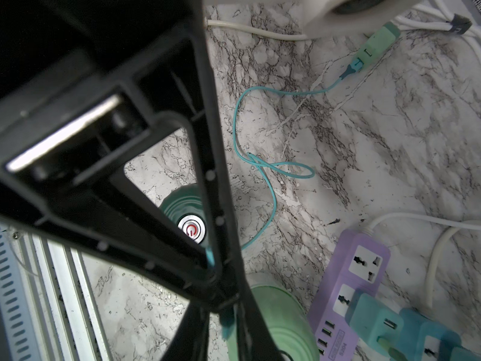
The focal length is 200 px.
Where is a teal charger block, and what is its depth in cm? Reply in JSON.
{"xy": [370, 317], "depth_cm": 21.2}
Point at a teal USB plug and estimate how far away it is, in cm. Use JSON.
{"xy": [386, 35], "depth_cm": 28.4}
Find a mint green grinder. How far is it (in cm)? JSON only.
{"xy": [282, 311], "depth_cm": 18.5}
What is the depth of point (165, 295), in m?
0.288
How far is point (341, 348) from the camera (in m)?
0.244
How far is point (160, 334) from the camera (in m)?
0.281
